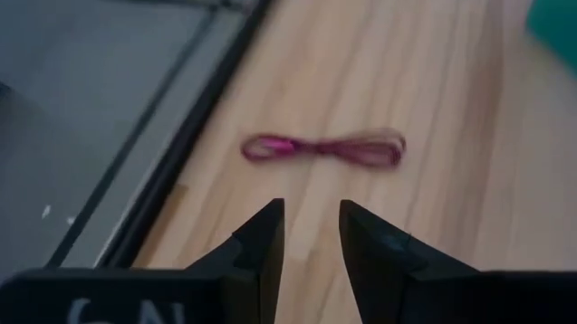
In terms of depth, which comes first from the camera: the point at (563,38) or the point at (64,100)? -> The point at (563,38)
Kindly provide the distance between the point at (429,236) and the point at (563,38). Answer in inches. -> Roughly 8.6 in
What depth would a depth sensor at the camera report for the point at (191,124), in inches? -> Roughly 12.5 in
